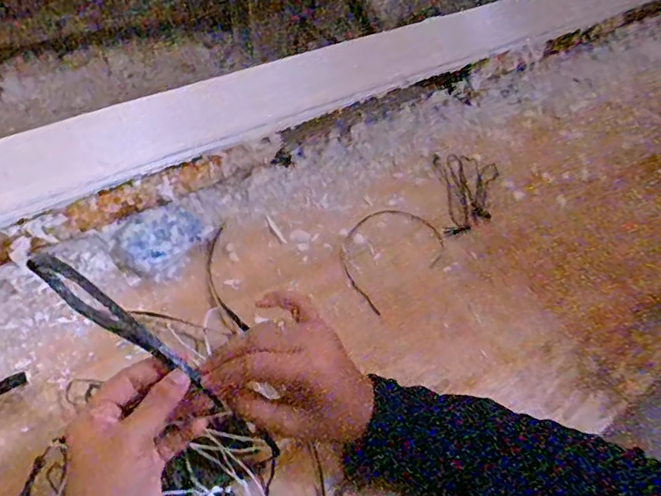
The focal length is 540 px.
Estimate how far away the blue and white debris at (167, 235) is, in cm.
56.3
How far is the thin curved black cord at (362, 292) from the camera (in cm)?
60.9
